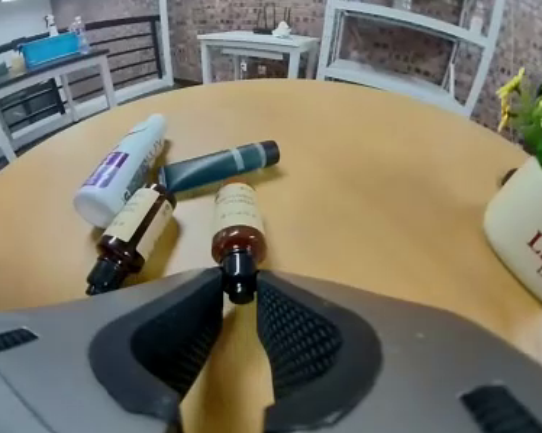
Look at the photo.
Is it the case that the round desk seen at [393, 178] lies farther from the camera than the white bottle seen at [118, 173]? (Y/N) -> Y
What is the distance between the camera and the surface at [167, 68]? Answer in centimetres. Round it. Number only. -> 232
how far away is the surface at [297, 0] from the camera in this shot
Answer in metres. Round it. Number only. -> 1.35
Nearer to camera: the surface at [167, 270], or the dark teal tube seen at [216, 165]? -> surface at [167, 270]
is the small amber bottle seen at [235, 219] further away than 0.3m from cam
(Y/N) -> N
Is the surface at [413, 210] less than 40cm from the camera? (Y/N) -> Y
